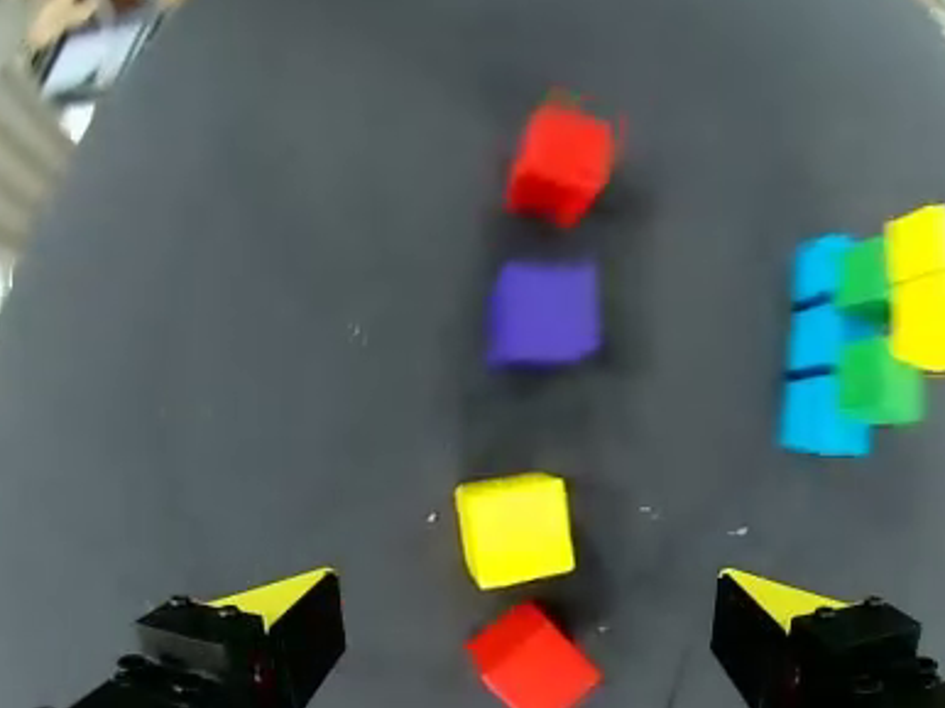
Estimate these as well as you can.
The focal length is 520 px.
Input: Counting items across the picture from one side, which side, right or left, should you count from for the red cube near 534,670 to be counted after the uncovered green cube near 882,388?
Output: Right
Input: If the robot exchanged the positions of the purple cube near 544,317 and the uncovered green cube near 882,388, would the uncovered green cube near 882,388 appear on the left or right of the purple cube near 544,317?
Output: Left
